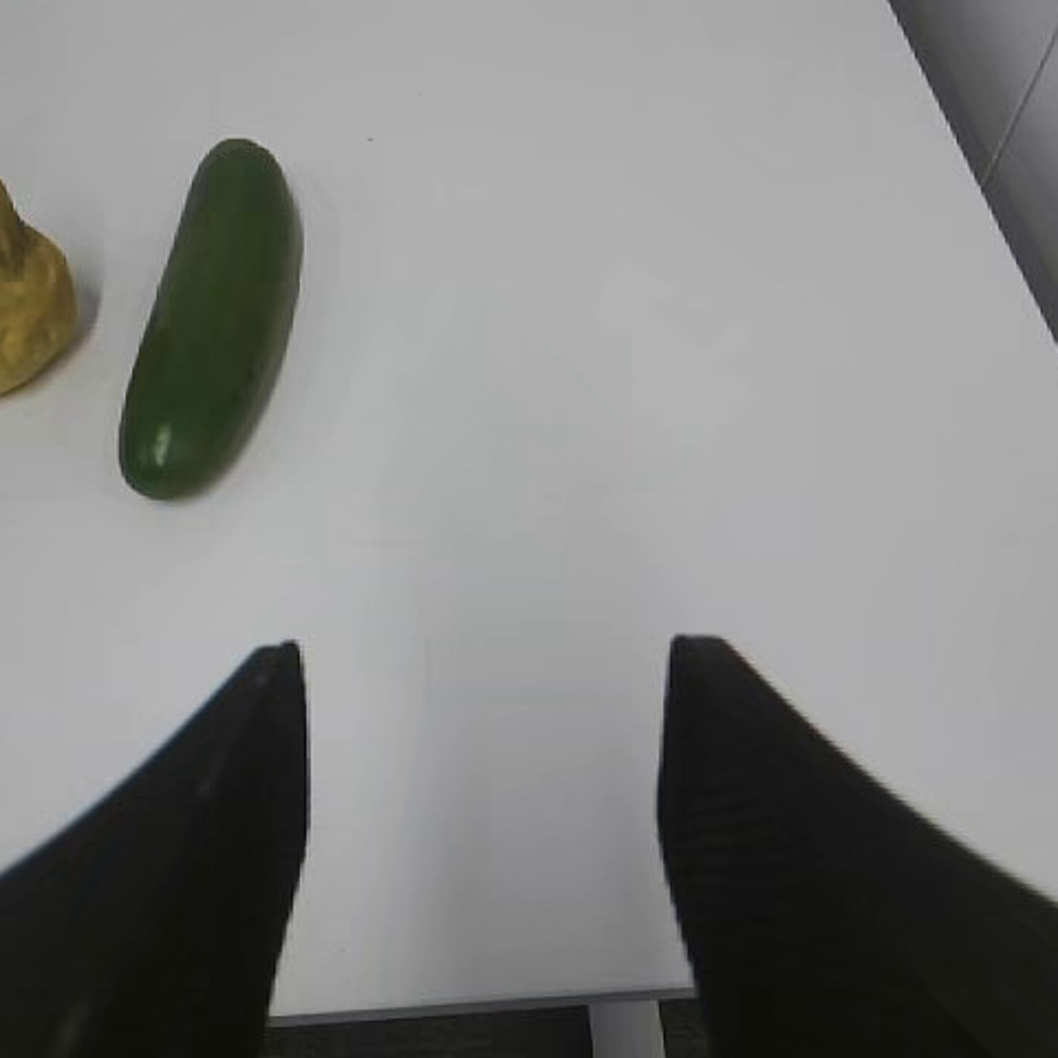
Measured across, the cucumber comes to 5.3 centimeters.
